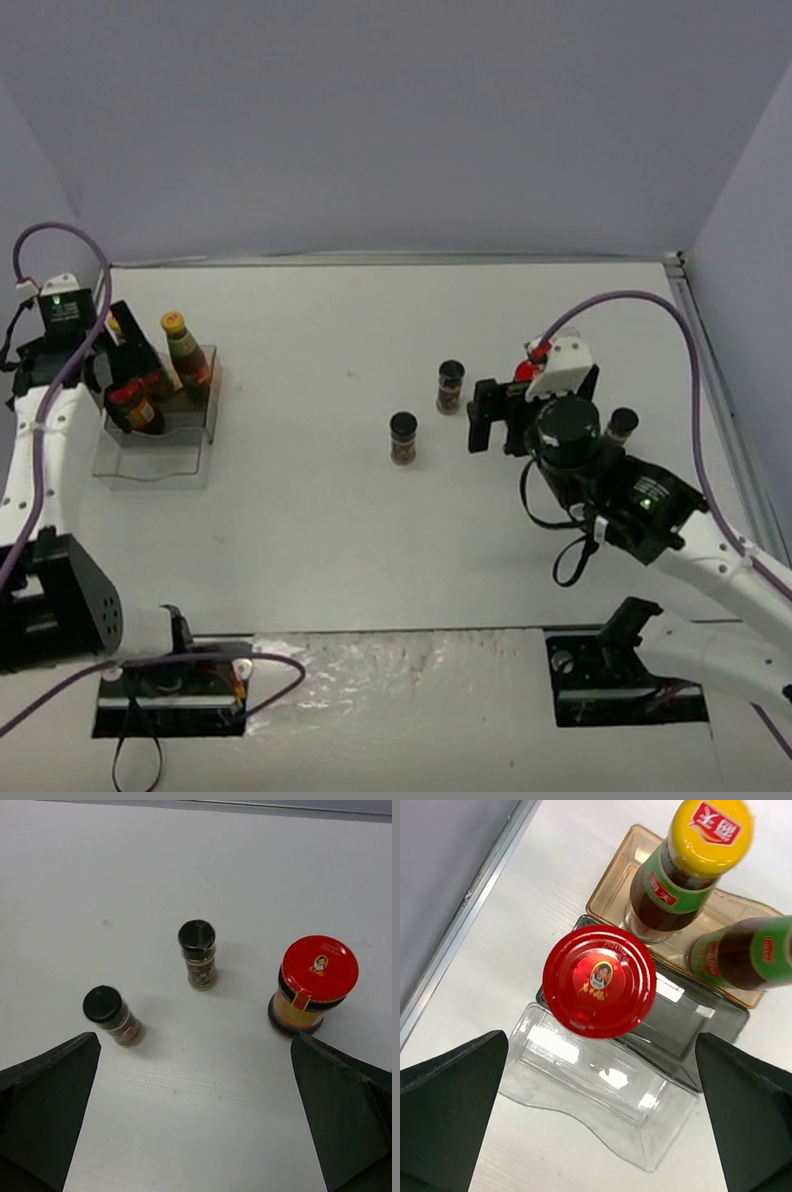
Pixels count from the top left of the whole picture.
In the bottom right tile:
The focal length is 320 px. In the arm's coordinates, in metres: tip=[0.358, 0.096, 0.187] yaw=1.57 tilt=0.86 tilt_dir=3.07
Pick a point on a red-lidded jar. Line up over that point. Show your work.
Red-lidded jar: pixel (599, 981)
Going straight down, the gripper lands at: (599, 1029)
Error right in the picture ≈ 0.000 m
Error up in the picture ≈ 0.027 m
Picture right, in the arm's axes = (cos(yaw), sin(yaw)) = (cos(1.57), sin(1.57)) = (0.001, 1.000)
Picture up, in the arm's axes = (-sin(yaw), cos(yaw)) = (-1.000, 0.001)
Move = error right * picture right + error up * picture up = 0.000 * (0.001, 1.000) + 0.027 * (-1.000, 0.001) = (-0.027, 0.000) m
New position = tip + move = (0.358, 0.096) + (-0.027, 0.000) = (0.331, 0.096) m
Length of the move = sqrt((-0.027)^2 + 0.000^2) = 0.027 m
Lined up to begin with (within 0.02 m)? 0.027 >= 0.02, so no
